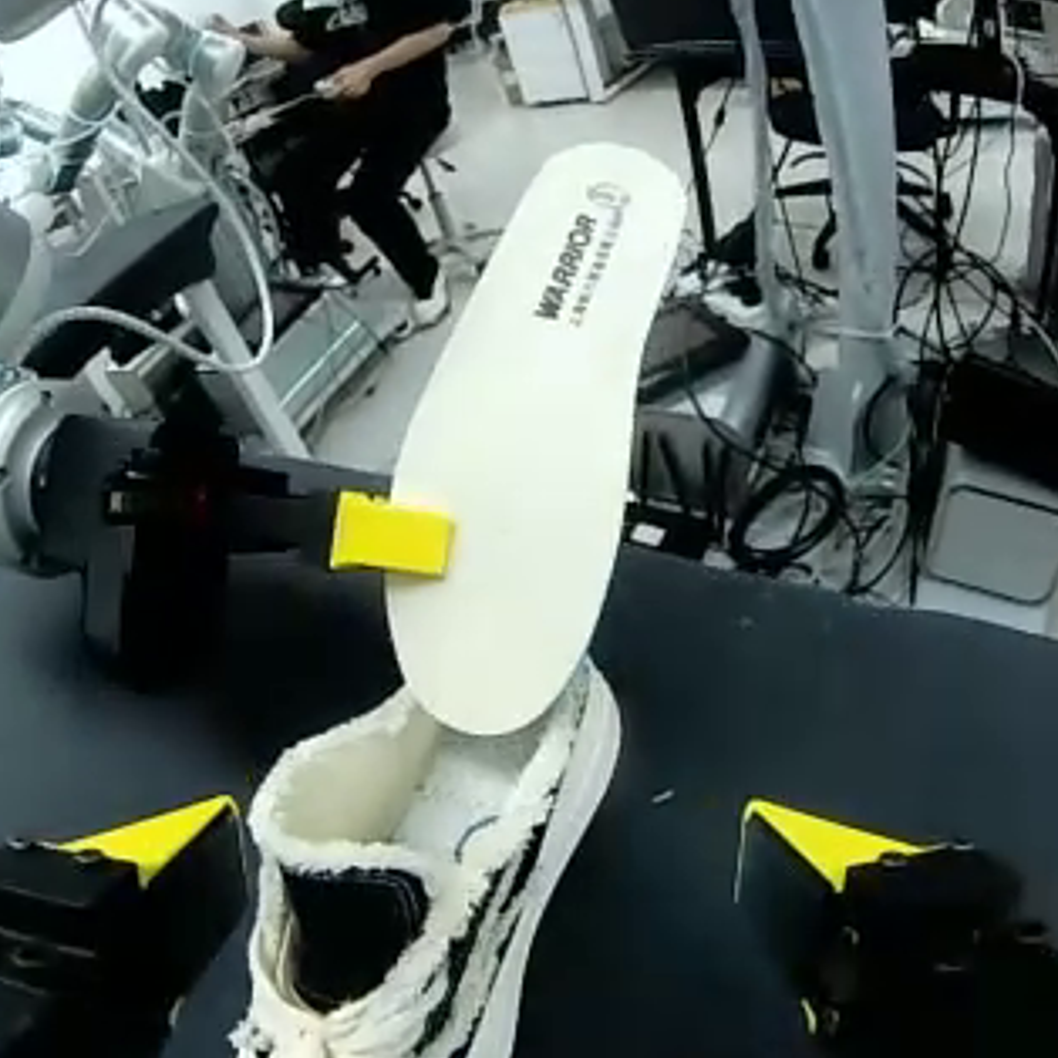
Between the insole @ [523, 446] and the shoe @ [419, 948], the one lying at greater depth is the insole.
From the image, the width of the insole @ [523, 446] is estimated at 0.079m.
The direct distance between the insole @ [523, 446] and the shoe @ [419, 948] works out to 0.165m.
